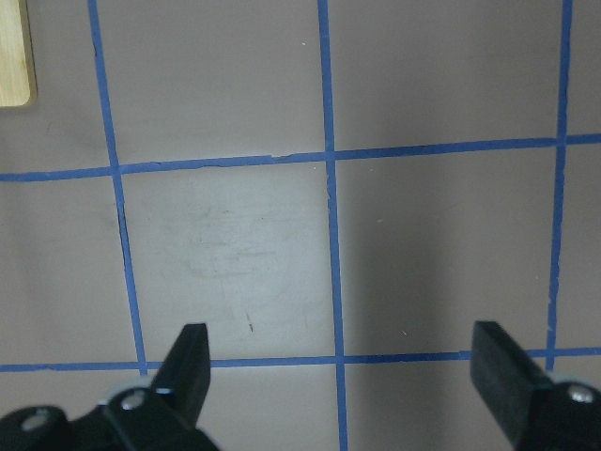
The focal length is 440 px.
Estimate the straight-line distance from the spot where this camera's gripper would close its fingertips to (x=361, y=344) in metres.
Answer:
0.373

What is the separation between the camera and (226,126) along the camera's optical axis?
0.476 m

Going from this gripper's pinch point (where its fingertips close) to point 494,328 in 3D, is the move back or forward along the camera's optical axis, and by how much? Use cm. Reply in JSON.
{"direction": "back", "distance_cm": 2.4}

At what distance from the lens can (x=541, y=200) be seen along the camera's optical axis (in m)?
0.471

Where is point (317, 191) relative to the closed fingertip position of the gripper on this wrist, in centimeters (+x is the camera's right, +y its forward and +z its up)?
(-0.1, 32.4, 7.5)

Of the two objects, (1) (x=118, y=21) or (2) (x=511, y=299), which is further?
(2) (x=511, y=299)

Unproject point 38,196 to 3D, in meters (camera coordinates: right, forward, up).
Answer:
(-0.310, 0.503, 0.031)

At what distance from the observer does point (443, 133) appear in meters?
0.464

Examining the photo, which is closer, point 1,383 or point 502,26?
point 502,26

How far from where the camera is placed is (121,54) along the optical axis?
0.468 meters

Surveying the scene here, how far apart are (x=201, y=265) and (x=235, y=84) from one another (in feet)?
0.675

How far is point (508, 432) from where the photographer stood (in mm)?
117

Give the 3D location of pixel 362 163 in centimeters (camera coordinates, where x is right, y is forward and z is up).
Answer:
(5.9, 47.5, 6.6)

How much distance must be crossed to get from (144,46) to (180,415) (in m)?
0.449

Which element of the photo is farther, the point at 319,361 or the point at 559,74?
the point at 319,361

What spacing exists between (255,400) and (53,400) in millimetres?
258

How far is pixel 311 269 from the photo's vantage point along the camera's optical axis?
501mm

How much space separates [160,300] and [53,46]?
0.989 feet

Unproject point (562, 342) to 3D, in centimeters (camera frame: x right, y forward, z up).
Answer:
(29.1, 50.0, -13.5)

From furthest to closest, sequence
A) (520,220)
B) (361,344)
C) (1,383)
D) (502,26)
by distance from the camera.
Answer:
(1,383) > (361,344) > (520,220) > (502,26)

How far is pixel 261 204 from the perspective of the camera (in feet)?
1.608

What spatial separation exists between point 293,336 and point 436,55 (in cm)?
34.6

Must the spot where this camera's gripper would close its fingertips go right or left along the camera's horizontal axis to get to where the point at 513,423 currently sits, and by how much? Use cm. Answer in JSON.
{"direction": "right", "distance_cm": 4.2}

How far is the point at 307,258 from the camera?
49.9 cm

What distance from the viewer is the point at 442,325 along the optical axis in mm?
505

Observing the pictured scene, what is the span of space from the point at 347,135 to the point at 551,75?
215 mm

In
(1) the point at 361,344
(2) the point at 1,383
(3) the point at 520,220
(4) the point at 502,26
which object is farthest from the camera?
(2) the point at 1,383
